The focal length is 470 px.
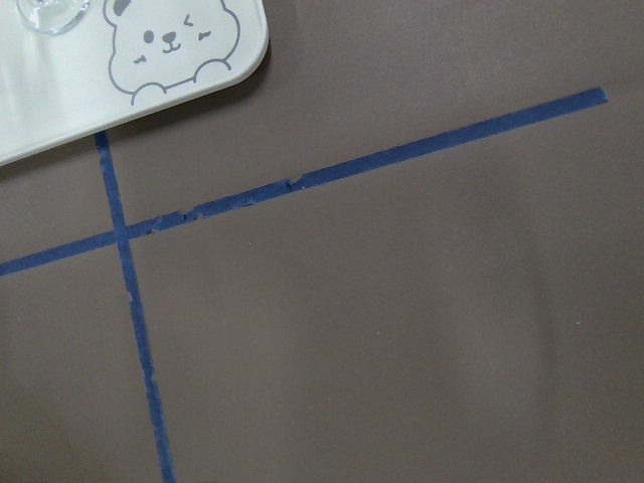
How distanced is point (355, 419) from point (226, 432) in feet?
0.29

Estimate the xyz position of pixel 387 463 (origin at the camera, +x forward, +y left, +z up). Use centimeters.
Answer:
(28.9, -4.0, -13.9)

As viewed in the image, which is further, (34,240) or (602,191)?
(34,240)

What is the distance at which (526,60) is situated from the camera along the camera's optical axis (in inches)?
10.99

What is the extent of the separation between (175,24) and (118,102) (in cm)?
6.9

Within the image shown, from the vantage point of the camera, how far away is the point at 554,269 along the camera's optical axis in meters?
0.27

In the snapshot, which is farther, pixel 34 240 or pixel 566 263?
pixel 34 240

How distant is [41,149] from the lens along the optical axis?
342 millimetres

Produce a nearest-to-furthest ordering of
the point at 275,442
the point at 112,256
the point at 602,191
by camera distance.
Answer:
the point at 602,191
the point at 275,442
the point at 112,256

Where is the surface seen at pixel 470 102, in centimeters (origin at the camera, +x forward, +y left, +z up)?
(28.5, -9.0, 8.5)

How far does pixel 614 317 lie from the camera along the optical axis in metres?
0.27

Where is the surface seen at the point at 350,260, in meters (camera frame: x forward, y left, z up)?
(0.299, -0.018, -0.013)

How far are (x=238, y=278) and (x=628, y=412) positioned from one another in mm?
246

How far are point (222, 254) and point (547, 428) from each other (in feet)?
0.75

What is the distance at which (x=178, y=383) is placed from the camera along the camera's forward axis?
1.054 feet

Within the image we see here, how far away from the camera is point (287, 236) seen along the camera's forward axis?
1.011ft

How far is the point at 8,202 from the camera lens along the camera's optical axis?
1.170 feet

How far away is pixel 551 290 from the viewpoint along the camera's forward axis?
0.27 m

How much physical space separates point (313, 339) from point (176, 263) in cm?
11.0

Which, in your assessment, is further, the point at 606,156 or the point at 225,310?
the point at 225,310

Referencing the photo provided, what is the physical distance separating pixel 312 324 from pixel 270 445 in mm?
85

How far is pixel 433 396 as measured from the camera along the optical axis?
0.935ft

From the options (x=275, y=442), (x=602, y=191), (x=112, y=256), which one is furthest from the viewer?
(x=112, y=256)
